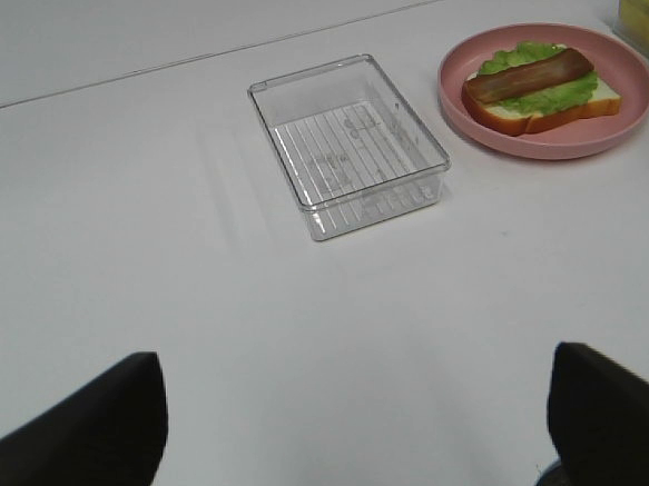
Prompt: Is the pink plate located at (546, 149) to your left, gripper-wise?
A. No
B. Yes
Response: A.

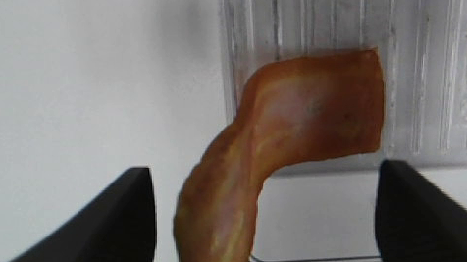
Prompt: Is the strip located at (288, 127) to your left, gripper-wise?
A. Yes
B. No
Response: B.

